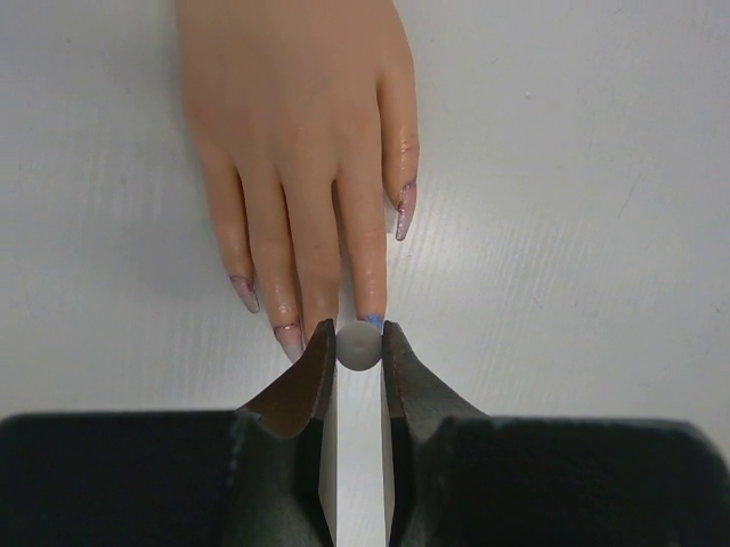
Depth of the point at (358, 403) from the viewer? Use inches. 8.5 in
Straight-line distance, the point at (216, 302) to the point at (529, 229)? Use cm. 14.9 cm
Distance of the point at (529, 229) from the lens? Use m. 0.216 m
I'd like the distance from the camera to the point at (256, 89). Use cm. 14.3 cm
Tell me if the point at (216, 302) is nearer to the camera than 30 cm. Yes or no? yes
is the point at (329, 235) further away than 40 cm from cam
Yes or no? no
